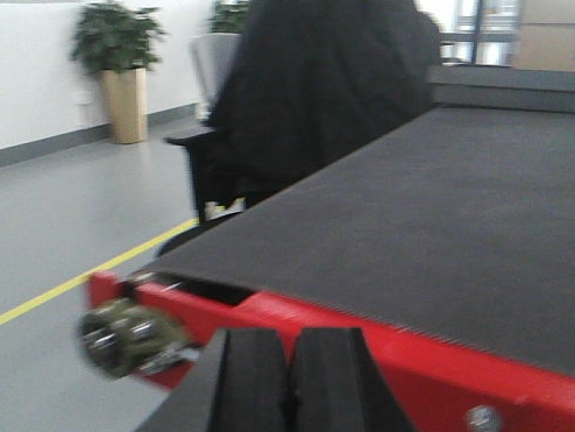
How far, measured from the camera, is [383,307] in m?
0.442

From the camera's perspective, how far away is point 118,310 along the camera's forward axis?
0.455 metres

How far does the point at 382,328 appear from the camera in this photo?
410mm

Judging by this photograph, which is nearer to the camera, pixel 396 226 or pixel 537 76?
pixel 396 226

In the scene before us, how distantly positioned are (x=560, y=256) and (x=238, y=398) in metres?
0.500

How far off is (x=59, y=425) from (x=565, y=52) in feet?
5.736

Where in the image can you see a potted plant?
(118, 64)

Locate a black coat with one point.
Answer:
(326, 52)

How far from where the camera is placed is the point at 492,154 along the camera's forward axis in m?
0.855

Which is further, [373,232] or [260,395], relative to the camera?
[373,232]

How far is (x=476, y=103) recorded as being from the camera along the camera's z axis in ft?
3.684

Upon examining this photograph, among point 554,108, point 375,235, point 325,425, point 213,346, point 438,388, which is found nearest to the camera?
point 325,425

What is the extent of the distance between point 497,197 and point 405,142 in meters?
0.271

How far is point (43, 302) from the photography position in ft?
8.224

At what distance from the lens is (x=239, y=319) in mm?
426

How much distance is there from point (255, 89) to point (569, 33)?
0.752 meters

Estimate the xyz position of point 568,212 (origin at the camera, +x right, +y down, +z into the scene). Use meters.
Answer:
(0.305, -0.004, 0.637)

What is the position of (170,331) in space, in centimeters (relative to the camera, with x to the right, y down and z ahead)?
(-9.2, 9.0, 45.2)

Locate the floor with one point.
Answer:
(13, 216)

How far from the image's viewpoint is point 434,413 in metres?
0.360
